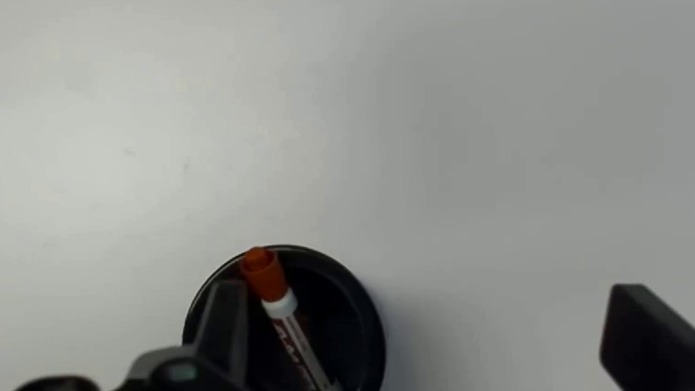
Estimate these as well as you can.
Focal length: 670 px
Input: How far off is the spot at column 446, row 384 from whoever took this picture? Roughly is fine.
Output: ~40 centimeters
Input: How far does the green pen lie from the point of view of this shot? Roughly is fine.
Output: not in frame
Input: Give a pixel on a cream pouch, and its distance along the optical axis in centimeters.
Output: not in view
Input: Please tell me the depth of the spot at column 62, row 77 as seen from the camera. Roughly is fine.
Output: ~46 centimeters
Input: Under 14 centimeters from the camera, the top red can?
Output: not found
Input: Give a pixel on a marker, and its distance along the optical axis in centimeters.
Output: column 291, row 328, 34 centimeters
